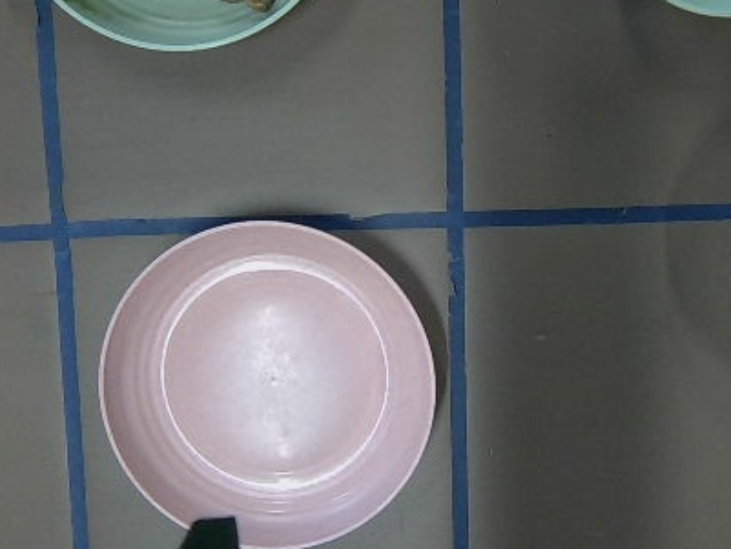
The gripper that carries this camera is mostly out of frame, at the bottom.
Input: Is the pale pink plate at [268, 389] further left than the gripper is? Yes or no?
Output: Yes
Input: How far in the gripper's pointing direction does the pale pink plate lie beyond the fingertips in cm? Leave out the unit.
Output: 36.1
